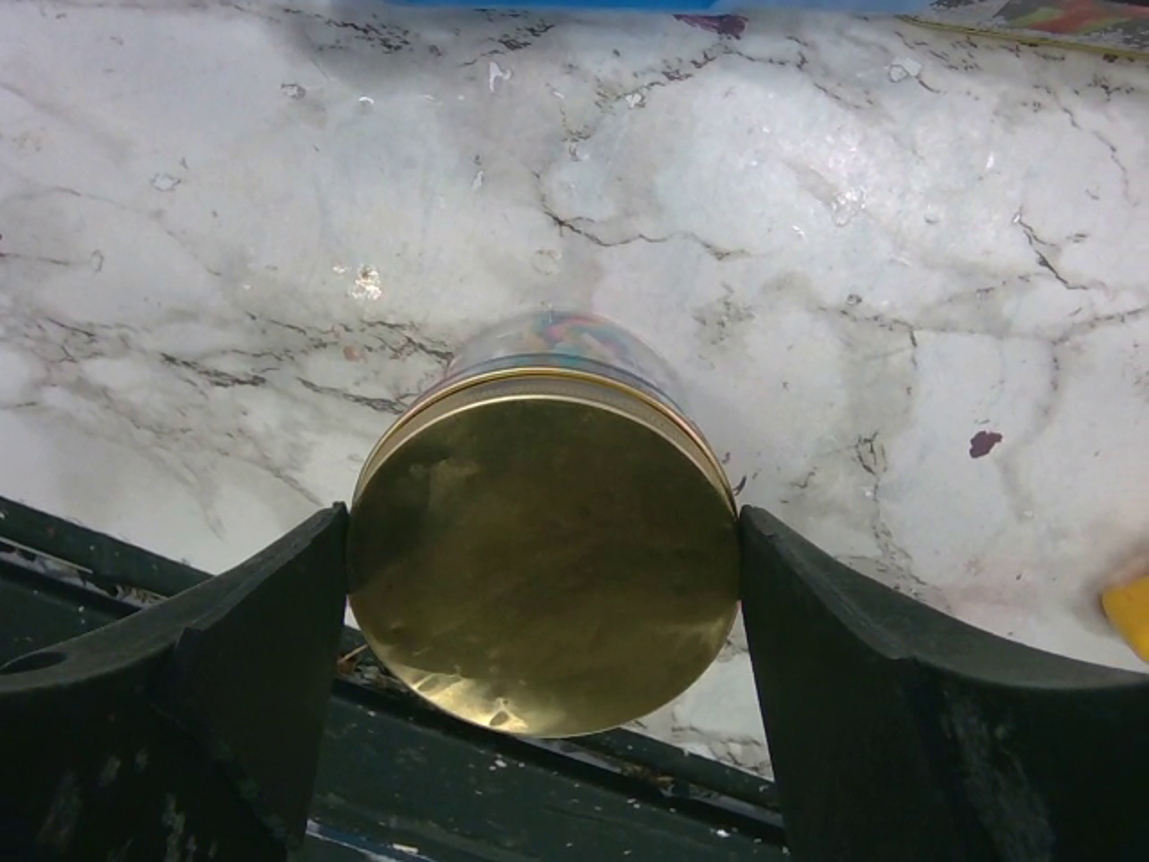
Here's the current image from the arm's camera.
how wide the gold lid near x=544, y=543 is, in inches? 3.0 in
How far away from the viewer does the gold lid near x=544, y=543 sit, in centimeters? I'd estimate 13.7 cm.
